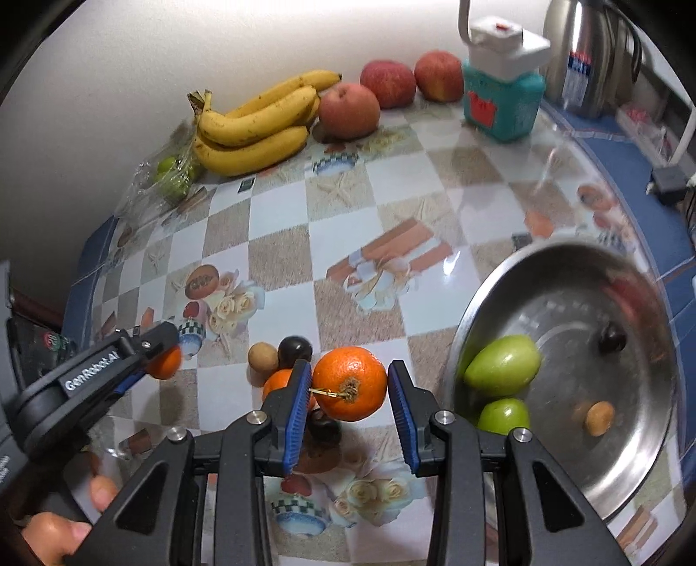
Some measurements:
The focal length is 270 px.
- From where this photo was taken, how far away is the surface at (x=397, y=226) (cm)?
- About 22.2 cm.
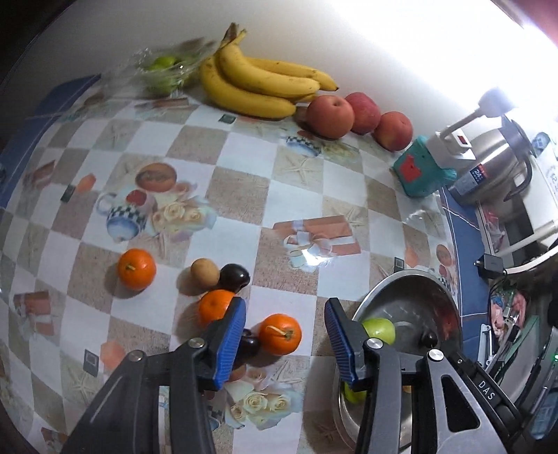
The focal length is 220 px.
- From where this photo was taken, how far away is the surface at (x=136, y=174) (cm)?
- About 19.7 cm.
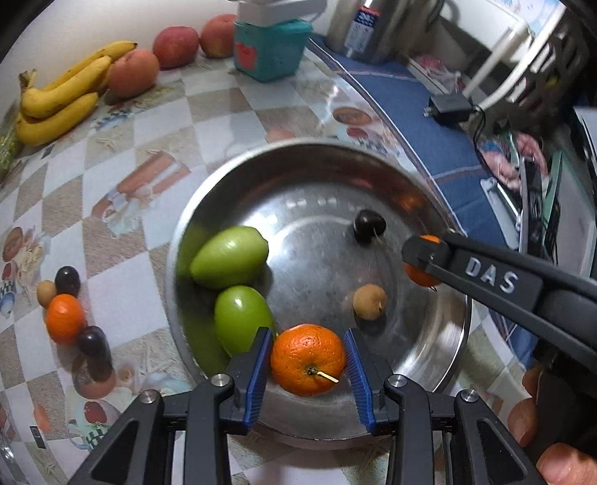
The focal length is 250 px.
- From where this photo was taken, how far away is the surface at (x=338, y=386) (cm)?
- About 15.6 cm.
